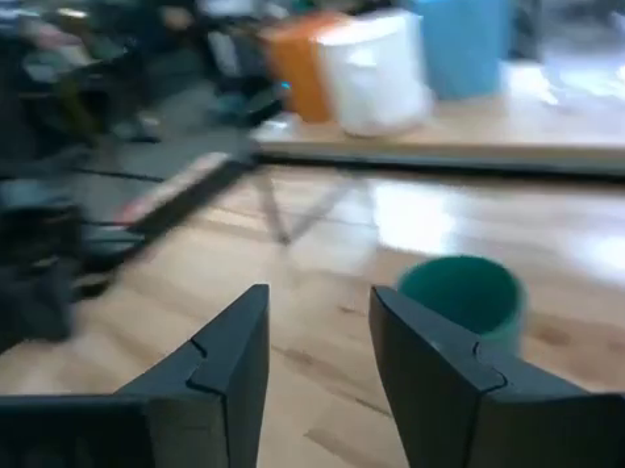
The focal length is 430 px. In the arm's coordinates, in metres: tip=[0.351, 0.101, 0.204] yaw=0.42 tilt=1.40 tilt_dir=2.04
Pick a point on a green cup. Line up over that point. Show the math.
Green cup: pixel (463, 285)
Where the gripper would land: below the image
Offset right in the image ≈ 0.071 m
Offset up in the image ≈ 0.149 m
Image right, in the arm's axes = (cos(yaw), sin(yaw)) = (cos(0.42), sin(0.42)) = (0.913, 0.408)
Image up, in the arm's axes = (-sin(yaw), cos(yaw)) = (-0.408, 0.913)
Move = offset right × image right + offset up × image up = 0.071 × (0.913, 0.408) + 0.149 × (-0.408, 0.913) = (0.004, 0.165) m
New position = tip + move = (0.351, 0.101) + (0.004, 0.165) = (0.355, 0.266) m
Distance to move = √(0.004² + 0.165²) = 0.165 m
Already lined up (within 0.02 m)? 0.165 ≥ 0.02, so no
